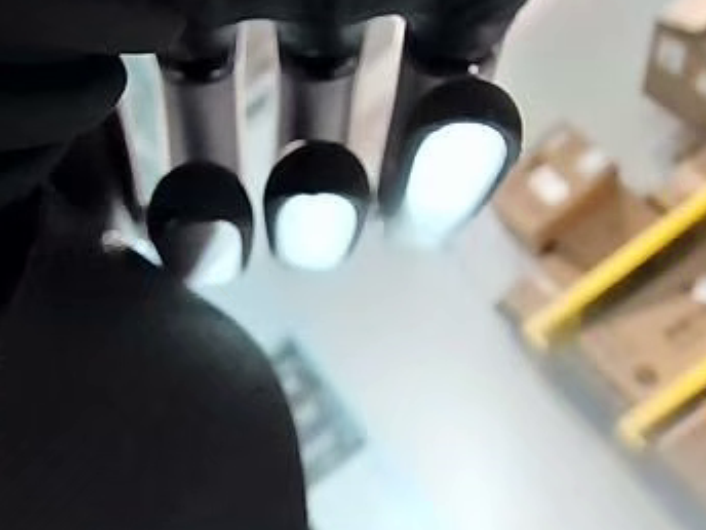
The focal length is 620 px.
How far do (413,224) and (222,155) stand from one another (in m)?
0.040

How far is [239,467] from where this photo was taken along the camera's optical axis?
8.5 centimetres

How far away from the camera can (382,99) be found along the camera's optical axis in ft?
0.401

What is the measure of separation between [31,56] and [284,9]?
0.039 m

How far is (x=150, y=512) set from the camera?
0.238ft

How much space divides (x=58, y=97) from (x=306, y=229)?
0.067 m

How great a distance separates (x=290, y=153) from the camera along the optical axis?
121 mm

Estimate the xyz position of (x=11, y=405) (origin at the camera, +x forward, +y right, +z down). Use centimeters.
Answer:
(6.6, -4.0, 1.7)

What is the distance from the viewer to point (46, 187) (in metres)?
0.082

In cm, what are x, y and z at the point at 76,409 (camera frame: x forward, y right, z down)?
(7.2, -3.4, 1.8)

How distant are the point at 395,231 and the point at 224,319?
1.77 inches

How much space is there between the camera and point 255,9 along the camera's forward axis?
0.274 ft

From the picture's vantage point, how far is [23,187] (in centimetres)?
6.8

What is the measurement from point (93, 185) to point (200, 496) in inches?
2.09

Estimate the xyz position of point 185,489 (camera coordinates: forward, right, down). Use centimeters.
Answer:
(7.7, -2.1, 2.9)

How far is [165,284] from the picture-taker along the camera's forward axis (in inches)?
3.60

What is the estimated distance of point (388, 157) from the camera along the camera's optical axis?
0.386 ft
